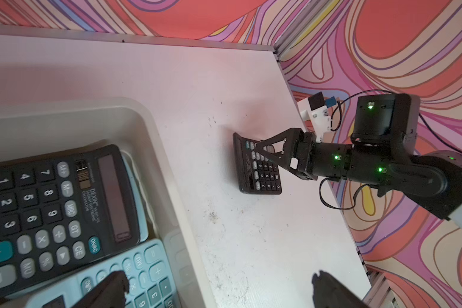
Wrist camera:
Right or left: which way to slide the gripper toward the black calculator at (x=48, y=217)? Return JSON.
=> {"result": "left"}
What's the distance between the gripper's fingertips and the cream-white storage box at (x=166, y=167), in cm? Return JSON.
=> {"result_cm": 14.6}
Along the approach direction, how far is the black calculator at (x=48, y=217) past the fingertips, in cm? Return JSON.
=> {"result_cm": 10.2}
